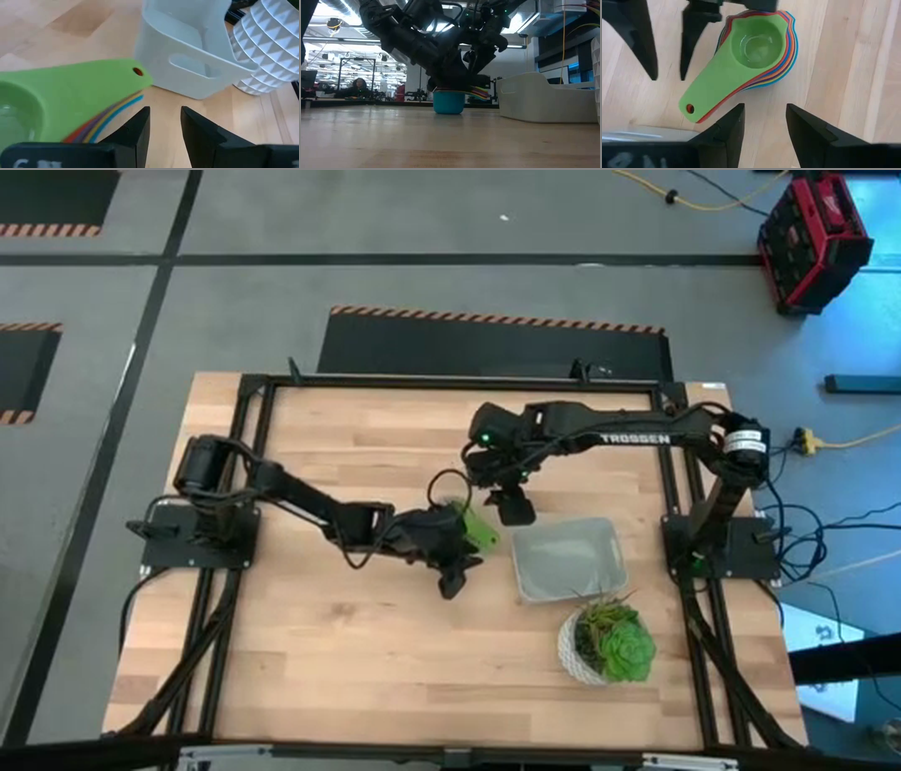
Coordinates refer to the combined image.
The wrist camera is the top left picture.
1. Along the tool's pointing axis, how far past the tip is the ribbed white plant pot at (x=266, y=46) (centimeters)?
11.7
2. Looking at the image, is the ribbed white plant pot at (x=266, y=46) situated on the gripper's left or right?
right
